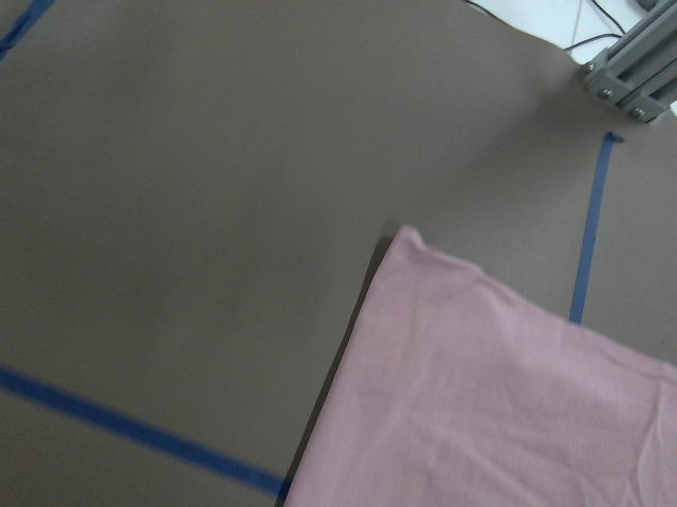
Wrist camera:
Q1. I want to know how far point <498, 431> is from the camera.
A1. Roughly 29.2cm from the viewpoint.

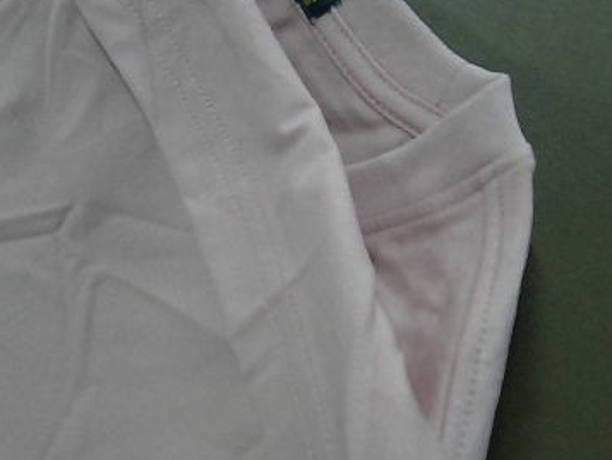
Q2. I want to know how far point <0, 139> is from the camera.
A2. Roughly 24.1cm from the viewpoint.

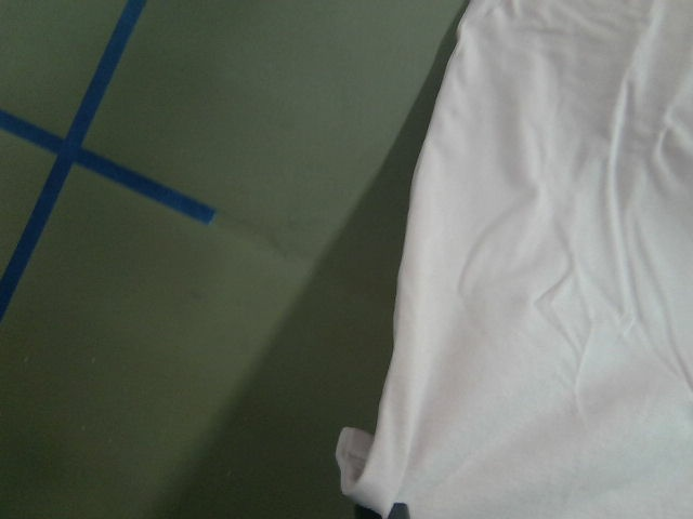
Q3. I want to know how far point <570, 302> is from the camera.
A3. Roughly 28.3cm from the viewpoint.

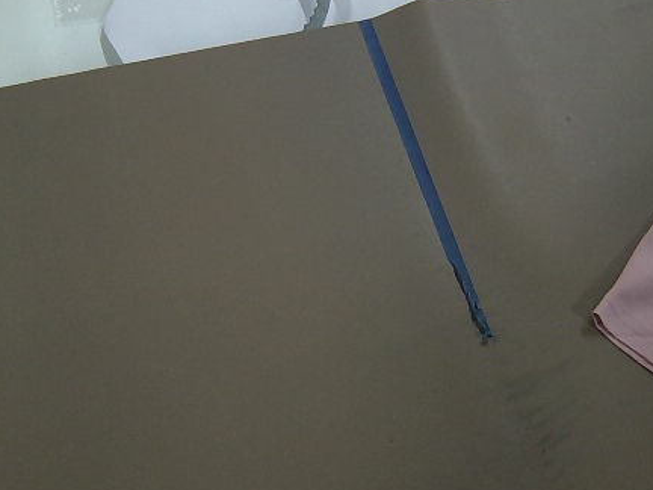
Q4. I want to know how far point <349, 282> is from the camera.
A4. Roughly 45.5cm from the viewpoint.

